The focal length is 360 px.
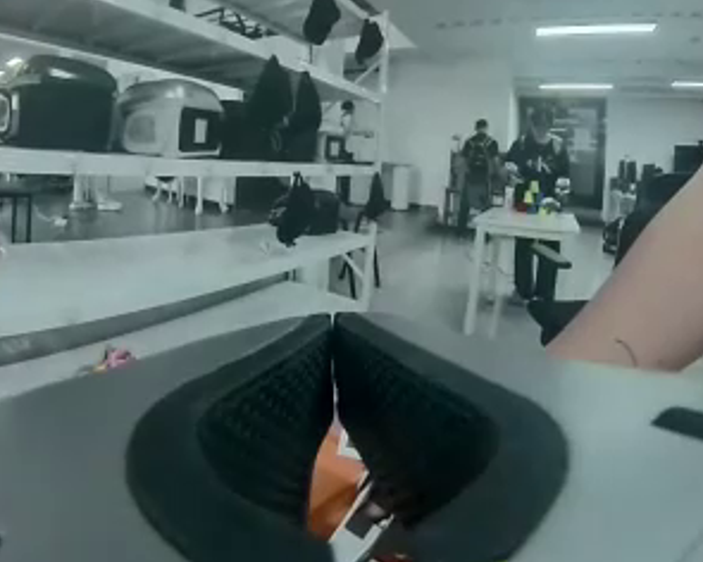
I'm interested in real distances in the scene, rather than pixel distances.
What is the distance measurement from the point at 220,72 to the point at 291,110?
51.9 centimetres

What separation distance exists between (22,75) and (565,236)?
230.4 cm

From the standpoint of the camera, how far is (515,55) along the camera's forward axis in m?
4.394

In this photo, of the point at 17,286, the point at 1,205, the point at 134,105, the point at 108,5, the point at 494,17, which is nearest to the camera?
the point at 108,5

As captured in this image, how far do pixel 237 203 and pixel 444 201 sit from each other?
9.904 feet

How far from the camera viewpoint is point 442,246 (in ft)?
13.918

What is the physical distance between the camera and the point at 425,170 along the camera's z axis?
5.266 meters

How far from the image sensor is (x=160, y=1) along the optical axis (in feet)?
2.561

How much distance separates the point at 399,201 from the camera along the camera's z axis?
5.511m

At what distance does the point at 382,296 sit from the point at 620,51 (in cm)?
490.3

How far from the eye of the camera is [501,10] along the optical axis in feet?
10.110

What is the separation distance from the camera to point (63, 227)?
2.612m

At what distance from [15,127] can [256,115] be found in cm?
76.2

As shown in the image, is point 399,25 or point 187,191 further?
point 187,191

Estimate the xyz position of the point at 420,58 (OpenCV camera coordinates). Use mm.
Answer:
(1116, -3234, 4610)

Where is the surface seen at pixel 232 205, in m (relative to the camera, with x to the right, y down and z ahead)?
(-1.466, -0.867, 4.237)

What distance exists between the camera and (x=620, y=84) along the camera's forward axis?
443.9 centimetres

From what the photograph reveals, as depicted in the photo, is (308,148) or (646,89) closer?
(308,148)

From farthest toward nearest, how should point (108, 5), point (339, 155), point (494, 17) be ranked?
point (494, 17), point (339, 155), point (108, 5)

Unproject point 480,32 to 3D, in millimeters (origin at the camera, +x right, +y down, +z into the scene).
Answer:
(1781, -3076, 3766)

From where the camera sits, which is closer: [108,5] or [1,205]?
[108,5]

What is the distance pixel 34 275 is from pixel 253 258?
2.567 feet

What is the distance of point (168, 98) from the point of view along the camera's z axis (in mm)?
896
